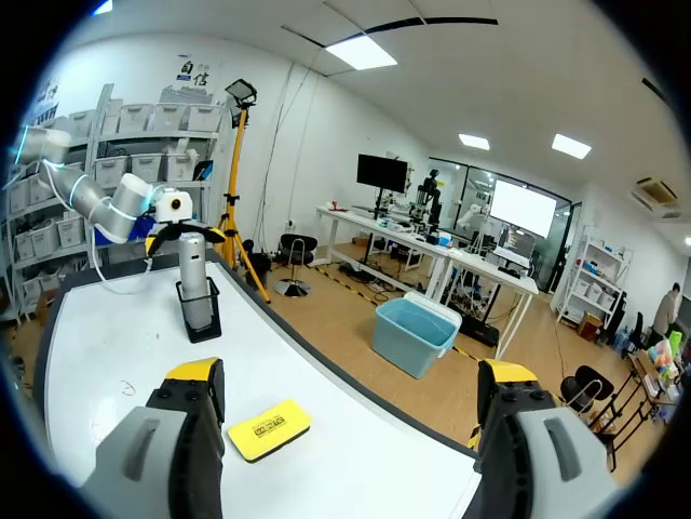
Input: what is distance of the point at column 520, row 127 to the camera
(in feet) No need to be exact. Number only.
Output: 7
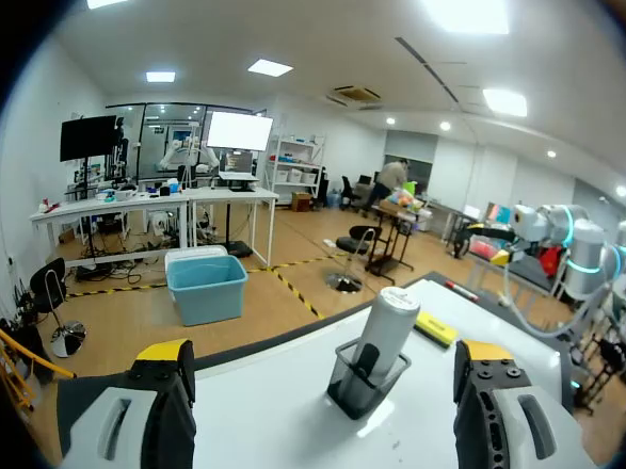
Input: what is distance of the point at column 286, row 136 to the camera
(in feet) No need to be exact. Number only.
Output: 15
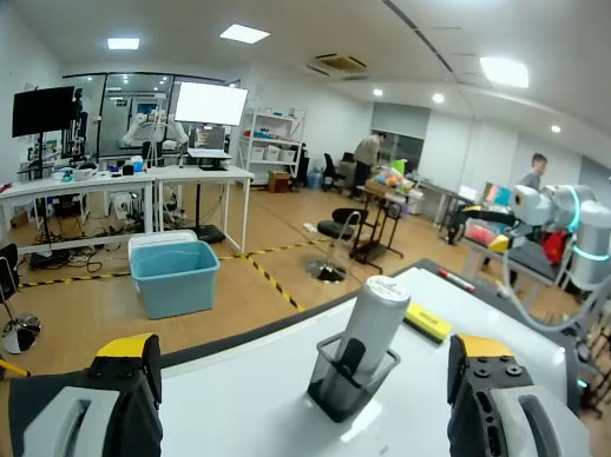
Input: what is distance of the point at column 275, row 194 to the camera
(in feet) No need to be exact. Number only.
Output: 15
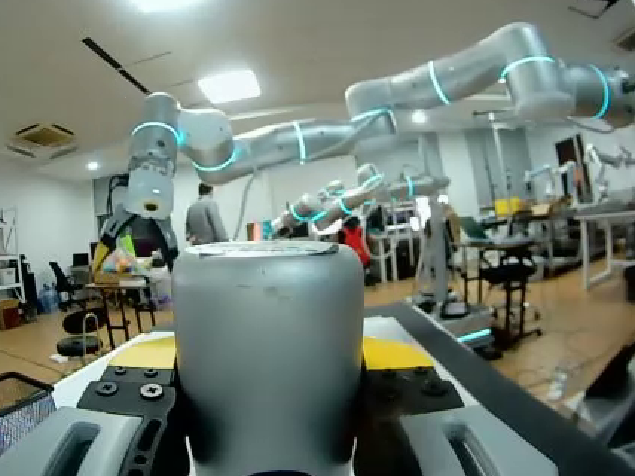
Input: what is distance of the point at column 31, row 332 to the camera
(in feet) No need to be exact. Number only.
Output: 8
